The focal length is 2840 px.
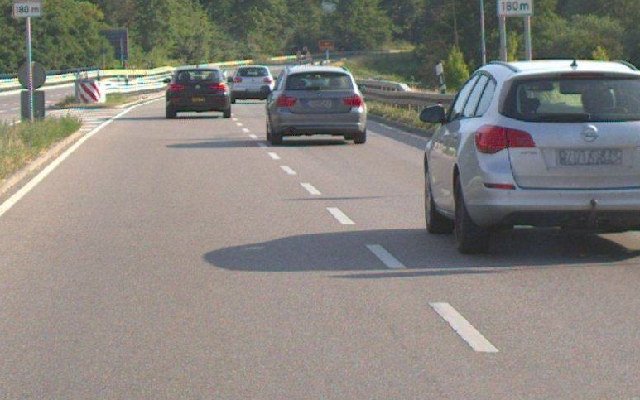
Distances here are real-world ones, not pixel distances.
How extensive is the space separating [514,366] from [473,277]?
557 cm

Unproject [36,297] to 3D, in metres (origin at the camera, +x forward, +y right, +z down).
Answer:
(18.35, -1.83, 0.63)

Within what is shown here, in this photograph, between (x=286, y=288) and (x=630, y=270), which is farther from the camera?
(x=630, y=270)

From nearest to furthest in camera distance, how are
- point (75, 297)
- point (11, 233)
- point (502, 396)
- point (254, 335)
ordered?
1. point (502, 396)
2. point (254, 335)
3. point (75, 297)
4. point (11, 233)

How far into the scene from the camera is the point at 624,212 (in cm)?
2033

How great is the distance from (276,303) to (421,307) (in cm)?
96

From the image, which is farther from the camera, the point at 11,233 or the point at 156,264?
the point at 11,233

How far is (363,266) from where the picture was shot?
21.1m

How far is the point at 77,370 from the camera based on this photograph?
46.4 ft

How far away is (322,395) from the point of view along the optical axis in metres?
13.1

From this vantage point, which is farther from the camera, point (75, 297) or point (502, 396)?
point (75, 297)

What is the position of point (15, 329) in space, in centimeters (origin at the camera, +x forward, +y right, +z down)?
(1626, -174, 74)

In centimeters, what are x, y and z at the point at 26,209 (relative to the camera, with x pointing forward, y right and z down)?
(2946, -306, 9)

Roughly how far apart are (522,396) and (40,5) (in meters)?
46.7

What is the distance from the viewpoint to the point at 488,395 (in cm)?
1311

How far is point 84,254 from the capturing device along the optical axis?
74.5 ft

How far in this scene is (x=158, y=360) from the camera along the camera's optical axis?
47.9 feet

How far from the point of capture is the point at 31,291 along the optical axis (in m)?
19.0

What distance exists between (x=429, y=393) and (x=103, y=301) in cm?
537

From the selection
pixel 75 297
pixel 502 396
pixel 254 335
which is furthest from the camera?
pixel 75 297

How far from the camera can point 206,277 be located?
19.9 meters

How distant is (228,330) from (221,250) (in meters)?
6.73

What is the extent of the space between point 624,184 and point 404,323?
414 cm
